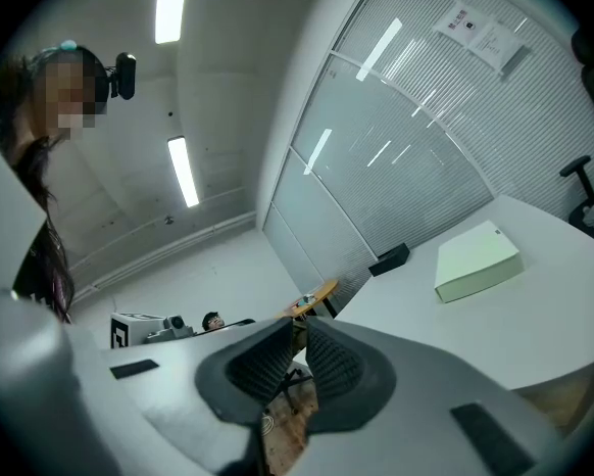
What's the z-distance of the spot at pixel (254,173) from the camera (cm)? I'd estimate 247.8 centimetres.
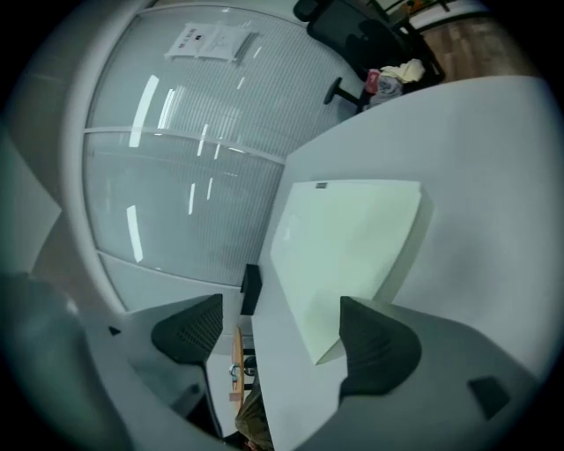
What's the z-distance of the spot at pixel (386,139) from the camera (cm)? I'd estimate 15.9 centimetres.
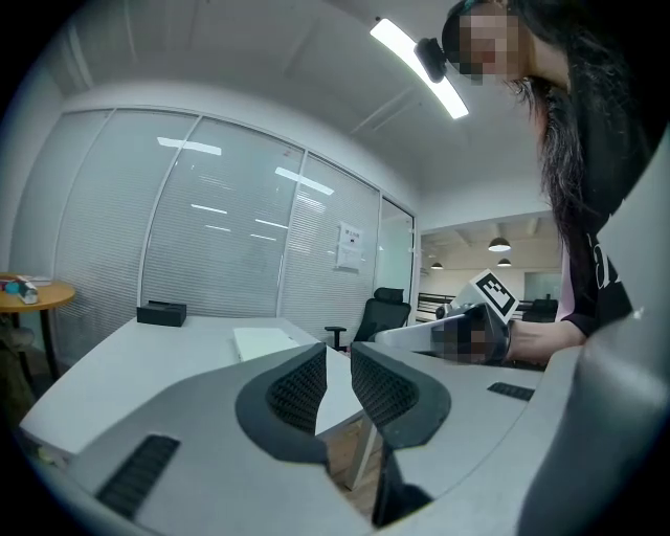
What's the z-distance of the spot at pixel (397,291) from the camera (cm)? I'd estimate 149.0 centimetres.
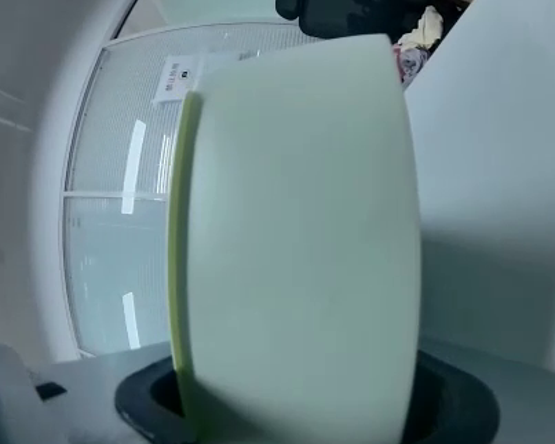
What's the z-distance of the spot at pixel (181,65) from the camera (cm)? I'd estimate 96.3 centimetres.
